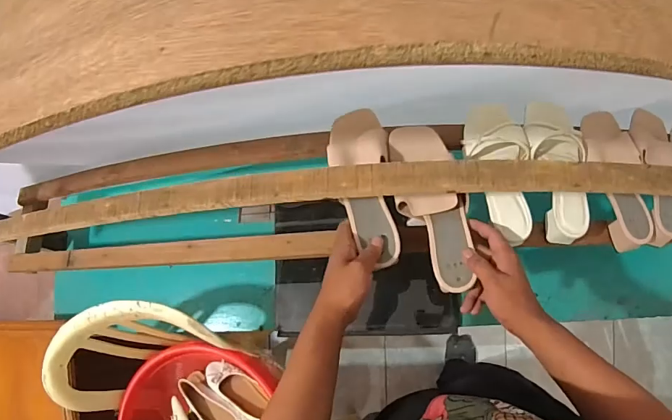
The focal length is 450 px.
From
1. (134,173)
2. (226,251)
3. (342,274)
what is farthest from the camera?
(134,173)

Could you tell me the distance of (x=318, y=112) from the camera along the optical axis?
80.2 centimetres

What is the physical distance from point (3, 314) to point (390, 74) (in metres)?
2.17

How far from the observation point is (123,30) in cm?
25.3

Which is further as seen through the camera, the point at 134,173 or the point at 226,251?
the point at 134,173

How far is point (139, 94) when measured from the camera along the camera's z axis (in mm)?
243

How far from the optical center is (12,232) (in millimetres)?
524

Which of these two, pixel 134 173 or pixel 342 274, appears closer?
pixel 342 274

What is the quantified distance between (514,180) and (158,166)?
625 millimetres

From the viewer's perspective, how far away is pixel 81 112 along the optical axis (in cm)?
24.7

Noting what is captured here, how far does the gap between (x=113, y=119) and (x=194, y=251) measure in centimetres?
37.2

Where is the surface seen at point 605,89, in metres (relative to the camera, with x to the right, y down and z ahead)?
(0.456, -0.231, 0.658)

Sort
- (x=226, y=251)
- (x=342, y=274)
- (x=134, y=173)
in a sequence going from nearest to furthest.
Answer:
(x=342, y=274) → (x=226, y=251) → (x=134, y=173)

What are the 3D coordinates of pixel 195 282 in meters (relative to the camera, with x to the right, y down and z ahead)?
(-0.293, 0.141, 0.887)

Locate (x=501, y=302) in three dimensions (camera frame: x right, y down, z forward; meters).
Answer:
(0.194, 0.105, 0.489)

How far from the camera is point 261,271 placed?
2.883ft

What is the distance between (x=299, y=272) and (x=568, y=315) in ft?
1.83

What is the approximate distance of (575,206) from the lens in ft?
1.82

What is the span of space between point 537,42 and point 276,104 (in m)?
0.65

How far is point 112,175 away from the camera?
0.81 meters

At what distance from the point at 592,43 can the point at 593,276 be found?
2.322 feet

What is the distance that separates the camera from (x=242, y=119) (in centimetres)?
80.0
